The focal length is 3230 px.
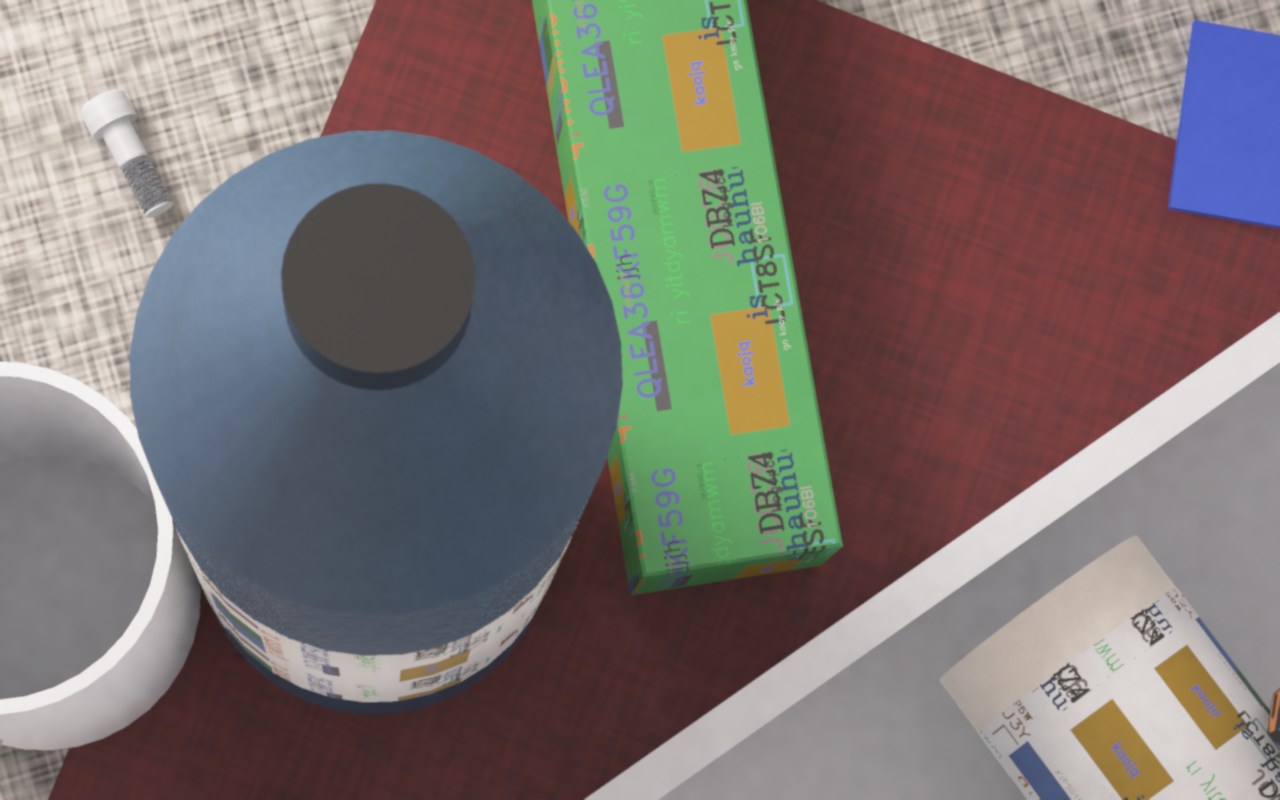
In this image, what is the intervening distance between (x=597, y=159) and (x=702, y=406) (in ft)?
0.216

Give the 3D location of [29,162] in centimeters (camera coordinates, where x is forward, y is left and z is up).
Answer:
(81.5, 15.4, 6.0)

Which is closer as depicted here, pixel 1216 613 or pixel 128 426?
pixel 128 426

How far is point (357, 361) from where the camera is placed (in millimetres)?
498

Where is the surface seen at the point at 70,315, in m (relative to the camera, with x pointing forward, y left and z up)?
(0.809, 0.143, 0.021)

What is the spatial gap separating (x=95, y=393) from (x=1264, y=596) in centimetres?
30.7

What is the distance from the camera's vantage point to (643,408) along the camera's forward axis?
776 mm

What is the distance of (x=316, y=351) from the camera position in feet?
1.635

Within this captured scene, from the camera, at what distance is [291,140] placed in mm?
822

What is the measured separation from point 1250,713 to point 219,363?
283 mm

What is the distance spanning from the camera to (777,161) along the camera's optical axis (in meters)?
0.831

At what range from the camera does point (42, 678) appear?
0.789 meters

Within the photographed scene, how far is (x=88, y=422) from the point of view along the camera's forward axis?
727 millimetres

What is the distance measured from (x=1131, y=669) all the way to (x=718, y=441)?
12.0 cm

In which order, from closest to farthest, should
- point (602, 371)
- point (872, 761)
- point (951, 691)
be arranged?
point (602, 371), point (951, 691), point (872, 761)

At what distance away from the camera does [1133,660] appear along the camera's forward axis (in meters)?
0.715

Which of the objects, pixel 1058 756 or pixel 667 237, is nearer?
pixel 1058 756
